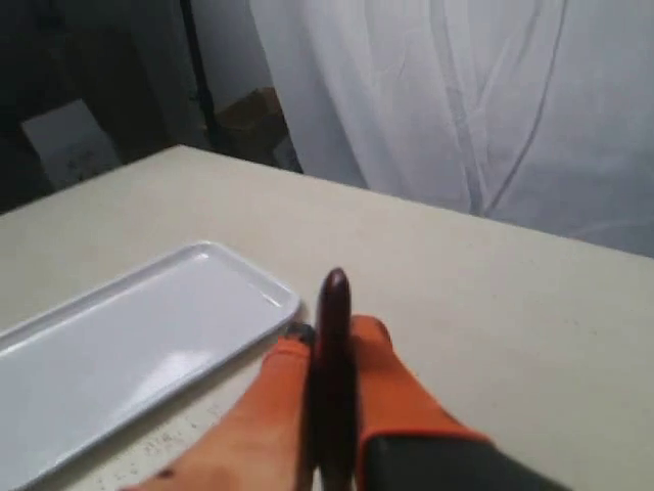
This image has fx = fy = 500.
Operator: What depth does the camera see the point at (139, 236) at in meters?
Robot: approximately 0.637 metres
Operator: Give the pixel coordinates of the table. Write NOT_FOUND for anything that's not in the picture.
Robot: (489, 297)
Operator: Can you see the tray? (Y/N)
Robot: Y
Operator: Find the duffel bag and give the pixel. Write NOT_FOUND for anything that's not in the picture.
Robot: NOT_FOUND
